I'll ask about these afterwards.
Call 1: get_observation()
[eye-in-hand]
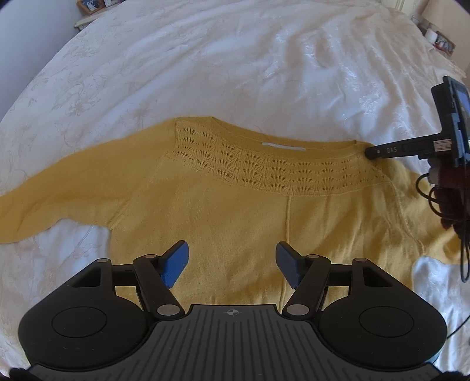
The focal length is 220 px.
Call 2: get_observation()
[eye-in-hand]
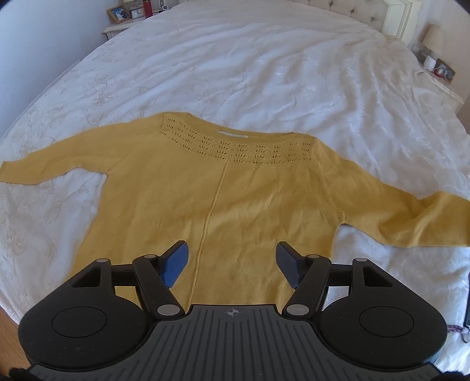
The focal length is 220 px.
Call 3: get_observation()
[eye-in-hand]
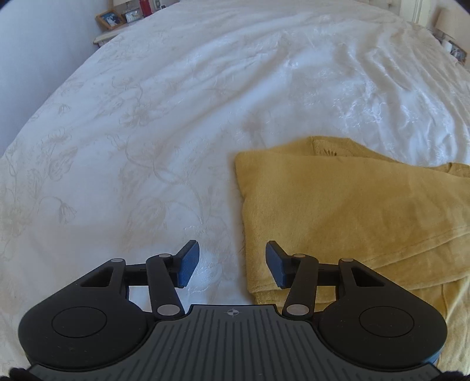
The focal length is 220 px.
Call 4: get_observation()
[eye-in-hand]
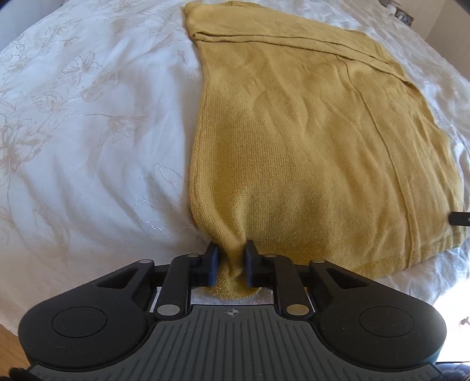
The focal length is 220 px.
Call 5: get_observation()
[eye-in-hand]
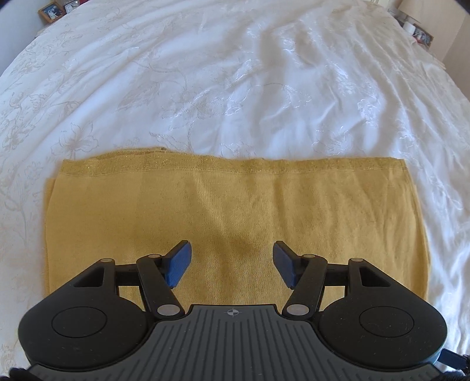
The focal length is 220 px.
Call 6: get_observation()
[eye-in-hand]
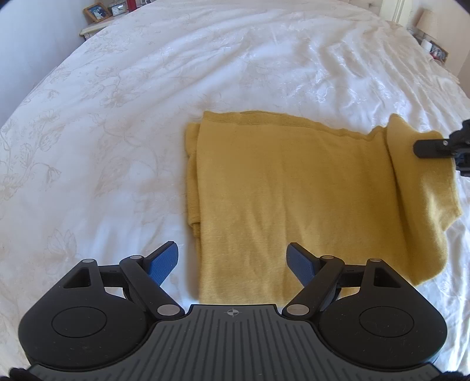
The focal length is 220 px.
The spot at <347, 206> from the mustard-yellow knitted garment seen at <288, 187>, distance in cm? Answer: Approximately 7.2 centimeters.
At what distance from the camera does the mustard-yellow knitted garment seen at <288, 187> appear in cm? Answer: Approximately 22.9 centimeters.
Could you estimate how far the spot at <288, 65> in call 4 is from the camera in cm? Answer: Approximately 22.5 centimeters.
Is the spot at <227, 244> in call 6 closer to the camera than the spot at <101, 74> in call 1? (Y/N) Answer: Y.
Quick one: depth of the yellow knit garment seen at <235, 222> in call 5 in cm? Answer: Approximately 17.9 centimeters.
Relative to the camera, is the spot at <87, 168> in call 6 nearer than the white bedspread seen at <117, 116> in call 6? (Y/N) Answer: Y.
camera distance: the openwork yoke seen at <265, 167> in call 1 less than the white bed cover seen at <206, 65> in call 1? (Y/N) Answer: Y.
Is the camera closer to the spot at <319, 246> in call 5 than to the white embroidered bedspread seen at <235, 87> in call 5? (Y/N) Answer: Y.
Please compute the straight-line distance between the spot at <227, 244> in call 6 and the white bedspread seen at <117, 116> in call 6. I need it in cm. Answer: Approximately 24.8 centimeters.
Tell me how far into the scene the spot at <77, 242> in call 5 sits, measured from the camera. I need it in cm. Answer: Approximately 15.9 centimeters.
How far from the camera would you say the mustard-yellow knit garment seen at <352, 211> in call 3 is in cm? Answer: Approximately 19.0 centimeters.
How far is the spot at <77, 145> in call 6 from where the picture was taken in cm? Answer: Approximately 24.7 centimeters.
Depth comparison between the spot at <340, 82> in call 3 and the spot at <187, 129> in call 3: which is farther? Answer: The spot at <340, 82> in call 3.
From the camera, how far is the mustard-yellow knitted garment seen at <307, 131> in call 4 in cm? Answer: Approximately 17.8 centimeters.
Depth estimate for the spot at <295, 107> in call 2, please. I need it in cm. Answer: Approximately 44.3 centimeters.
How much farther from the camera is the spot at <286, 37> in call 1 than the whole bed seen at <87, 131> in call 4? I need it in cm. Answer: 27.2 centimeters.
